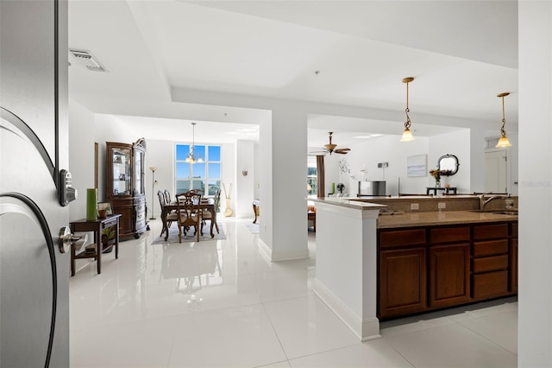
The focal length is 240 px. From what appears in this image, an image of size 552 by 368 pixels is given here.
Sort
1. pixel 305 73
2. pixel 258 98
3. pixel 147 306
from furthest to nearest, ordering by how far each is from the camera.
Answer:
pixel 258 98
pixel 305 73
pixel 147 306

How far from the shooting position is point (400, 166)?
24.3 feet

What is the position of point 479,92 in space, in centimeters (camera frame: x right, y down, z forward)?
(313, -140, 374)

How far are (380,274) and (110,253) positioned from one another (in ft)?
14.1

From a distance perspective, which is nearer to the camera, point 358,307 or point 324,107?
point 358,307

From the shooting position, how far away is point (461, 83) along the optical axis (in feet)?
11.2

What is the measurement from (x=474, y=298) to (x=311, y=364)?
1.80 meters

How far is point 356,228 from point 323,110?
8.72 ft

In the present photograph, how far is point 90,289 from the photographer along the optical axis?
2.76 m

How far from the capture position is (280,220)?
12.6ft

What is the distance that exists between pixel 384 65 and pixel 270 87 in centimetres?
148

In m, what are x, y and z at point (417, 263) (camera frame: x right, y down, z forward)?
(1.23, 0.69, 2.12)

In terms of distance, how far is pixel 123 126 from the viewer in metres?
6.02

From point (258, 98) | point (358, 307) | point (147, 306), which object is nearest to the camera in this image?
point (358, 307)

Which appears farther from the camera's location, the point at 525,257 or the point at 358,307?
the point at 358,307

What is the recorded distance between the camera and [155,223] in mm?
7094

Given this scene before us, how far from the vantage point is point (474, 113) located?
4.87m

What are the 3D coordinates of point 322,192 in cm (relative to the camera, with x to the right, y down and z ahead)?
(188, 33, 992)

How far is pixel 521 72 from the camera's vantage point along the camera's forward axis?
1062mm

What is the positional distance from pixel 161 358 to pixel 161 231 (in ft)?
14.1

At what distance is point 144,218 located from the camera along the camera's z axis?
5.74 m

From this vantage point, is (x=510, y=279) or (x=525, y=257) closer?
(x=525, y=257)

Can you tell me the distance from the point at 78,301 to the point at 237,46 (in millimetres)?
3053
